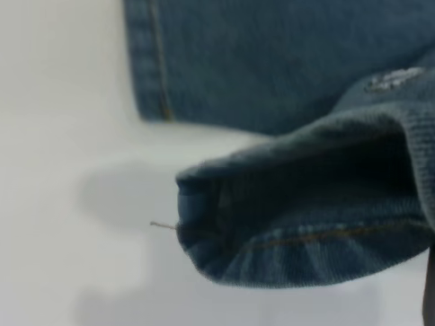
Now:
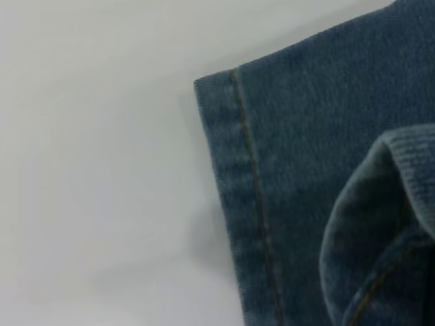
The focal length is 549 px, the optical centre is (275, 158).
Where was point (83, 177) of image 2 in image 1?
out of view
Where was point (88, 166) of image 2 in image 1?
out of view
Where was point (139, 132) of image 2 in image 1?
out of view
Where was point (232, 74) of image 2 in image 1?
out of view
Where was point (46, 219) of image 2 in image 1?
out of view
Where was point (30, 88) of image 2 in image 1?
out of view
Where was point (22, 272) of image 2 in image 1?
out of view
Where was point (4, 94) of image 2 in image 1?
out of view
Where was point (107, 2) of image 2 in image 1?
out of view
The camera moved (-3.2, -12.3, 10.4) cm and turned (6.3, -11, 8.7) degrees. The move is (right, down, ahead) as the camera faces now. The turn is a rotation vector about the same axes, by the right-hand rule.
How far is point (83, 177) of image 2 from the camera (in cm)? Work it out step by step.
Same point in image 1: out of view, so can't triangulate
Depth ≈ 22.3 cm
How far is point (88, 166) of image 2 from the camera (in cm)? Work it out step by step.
Same point in image 1: out of view, so can't triangulate
Depth ≈ 22.4 cm
